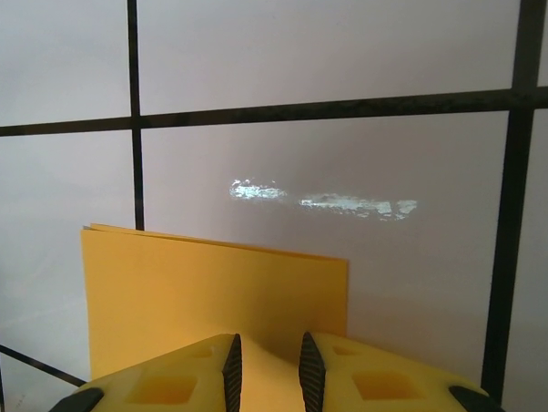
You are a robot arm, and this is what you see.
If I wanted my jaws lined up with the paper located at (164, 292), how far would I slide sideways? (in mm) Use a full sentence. Seen from the wrist camera, the paper located at (164, 292) is offset from the fingertips by 35 millimetres to the left.
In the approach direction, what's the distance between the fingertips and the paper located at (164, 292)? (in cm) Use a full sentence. The forward distance from the fingertips along the tool axis to the paper located at (164, 292) is 2.4 centimetres.
